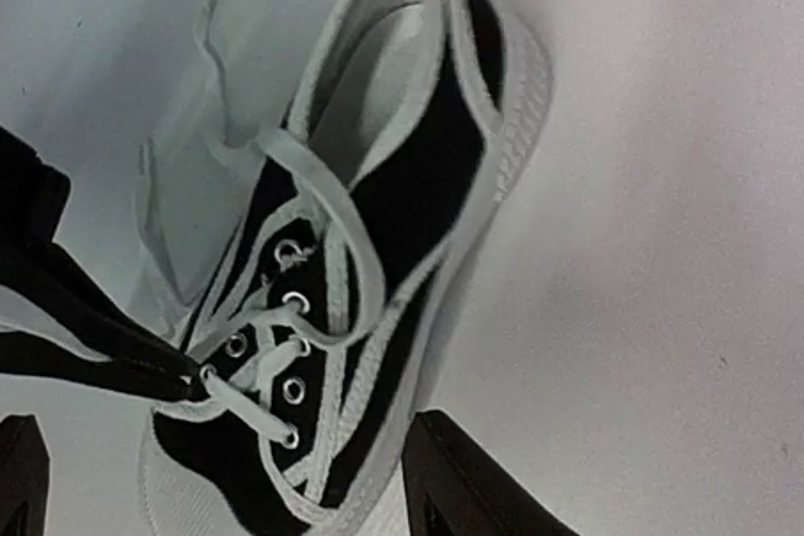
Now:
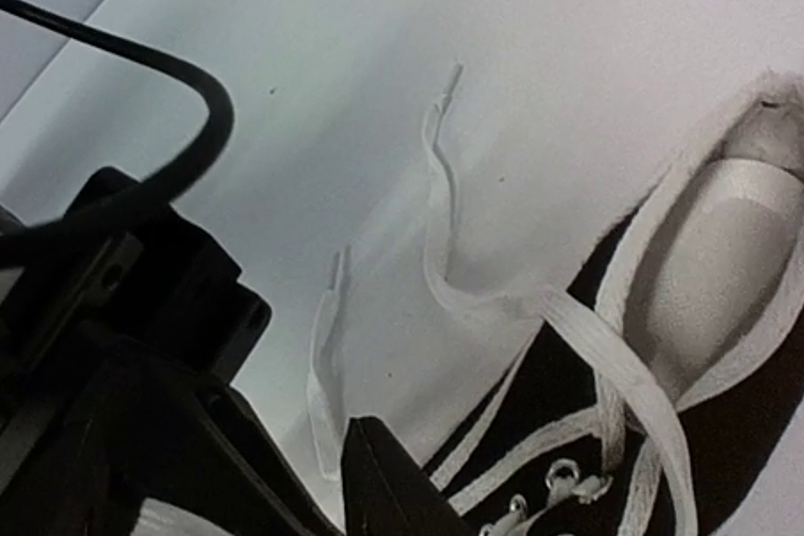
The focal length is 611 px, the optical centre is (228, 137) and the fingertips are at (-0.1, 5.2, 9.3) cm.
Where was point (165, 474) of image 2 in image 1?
out of view
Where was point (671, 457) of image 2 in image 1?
[339, 214]
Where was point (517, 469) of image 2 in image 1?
[258, 255]
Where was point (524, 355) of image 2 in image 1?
[259, 178]
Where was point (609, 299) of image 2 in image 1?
[295, 118]
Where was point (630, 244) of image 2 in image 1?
[307, 79]
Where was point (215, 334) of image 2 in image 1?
[27, 200]
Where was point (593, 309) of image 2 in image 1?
[287, 129]
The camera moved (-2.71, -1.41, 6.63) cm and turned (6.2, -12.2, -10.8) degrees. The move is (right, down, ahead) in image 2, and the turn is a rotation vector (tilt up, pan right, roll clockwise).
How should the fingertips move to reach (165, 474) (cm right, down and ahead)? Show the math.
Same point in image 1: out of view, so can't triangulate
Estimated depth ≈ 9.8 cm
Right of the camera ≈ -1.1 cm
Down from the camera ≈ 6.0 cm
From the fingertips = (right, down, depth) − fingertips = (-1.1, 6.0, 9.8) − (-0.1, 5.2, 9.3) = (-1.0, 0.8, 0.5) cm
Would closing now pinch that exact spot? yes
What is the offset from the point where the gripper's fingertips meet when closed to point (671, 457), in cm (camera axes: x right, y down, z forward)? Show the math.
Same point in image 1: (339, 214)
Lens distortion: too large to triangulate
Estimated depth ≈ 8.6 cm
Right of the camera ≈ 8.6 cm
Down from the camera ≈ 6.2 cm
From the fingertips = (right, down, depth) − fingertips = (8.6, 6.2, 8.6) − (-0.1, 5.2, 9.3) = (8.7, 1.0, -0.7) cm
Would closing now pinch that exact spot? no
